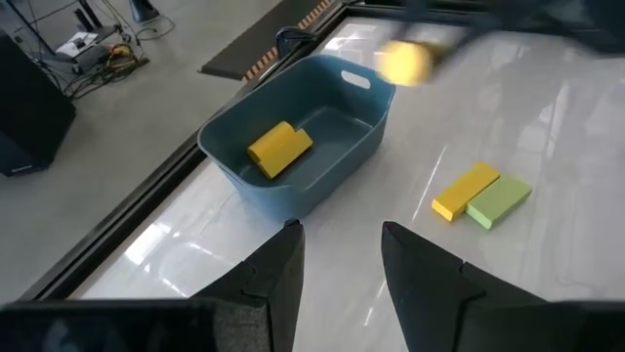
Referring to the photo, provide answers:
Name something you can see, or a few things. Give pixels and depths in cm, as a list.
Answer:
- lime-green bar [499,199]: 31.6 cm
- yellow bar [464,191]: 32.8 cm

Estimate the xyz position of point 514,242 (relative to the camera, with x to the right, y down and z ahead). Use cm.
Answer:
(18.8, 6.1, 29.7)

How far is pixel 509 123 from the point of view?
1.295 ft

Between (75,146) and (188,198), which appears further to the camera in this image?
(75,146)

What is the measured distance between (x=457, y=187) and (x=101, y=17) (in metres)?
3.89

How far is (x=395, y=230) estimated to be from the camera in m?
0.10

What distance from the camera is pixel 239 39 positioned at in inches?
102.12

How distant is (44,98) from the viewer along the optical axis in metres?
1.93

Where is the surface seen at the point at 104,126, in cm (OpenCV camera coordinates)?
(-140.2, -34.5, 208.1)

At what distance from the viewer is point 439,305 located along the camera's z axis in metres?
0.07

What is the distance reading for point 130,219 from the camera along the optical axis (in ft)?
1.25

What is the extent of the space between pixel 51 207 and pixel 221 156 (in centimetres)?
183.0

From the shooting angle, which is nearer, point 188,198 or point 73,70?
point 188,198

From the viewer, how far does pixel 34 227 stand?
1.58 m

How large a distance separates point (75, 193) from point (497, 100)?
2018 millimetres

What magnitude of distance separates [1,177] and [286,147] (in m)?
2.38

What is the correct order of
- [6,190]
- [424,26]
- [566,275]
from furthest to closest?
1. [6,190]
2. [424,26]
3. [566,275]

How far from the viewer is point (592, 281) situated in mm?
265
